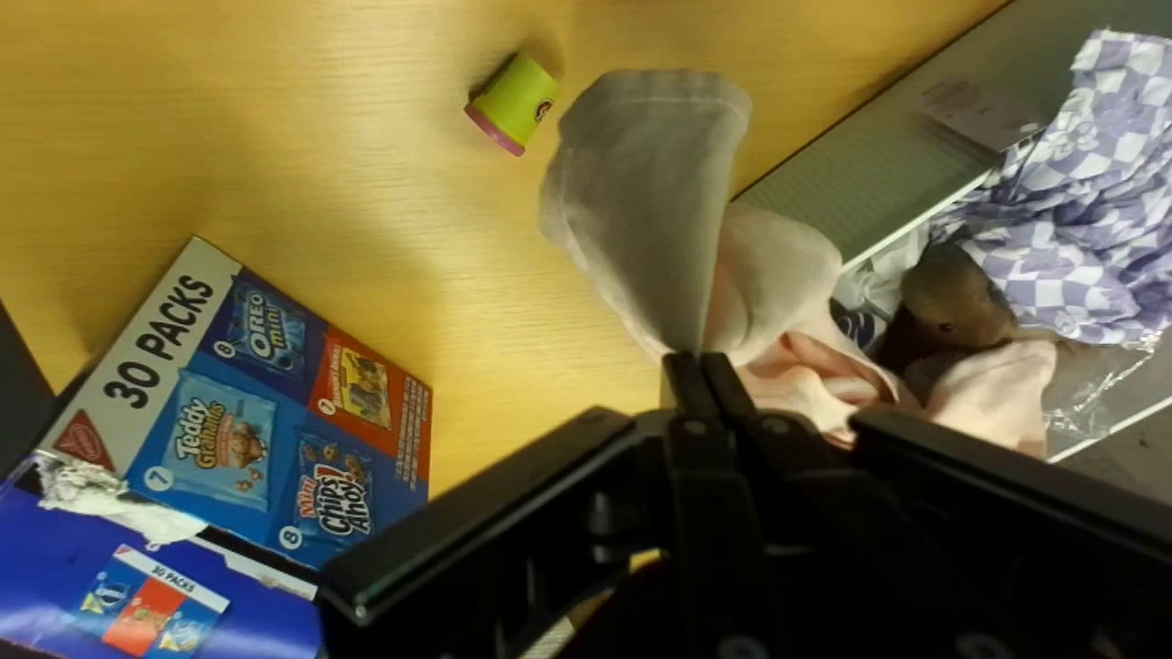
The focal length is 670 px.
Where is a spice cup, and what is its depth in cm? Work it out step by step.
Position in the image: (517, 102)
Opposite edges: (486, 134), (546, 70)
Size in the image = √((546 - 486)² + (134 - 70)²) = 88 px
Physical size ≈ 5.9 cm
Distance = focal length × physical size / size in the image = 670 × 5.9 / 88 = 44.9 cm
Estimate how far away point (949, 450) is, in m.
0.117
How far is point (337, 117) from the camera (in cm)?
47.5
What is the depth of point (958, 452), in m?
0.117
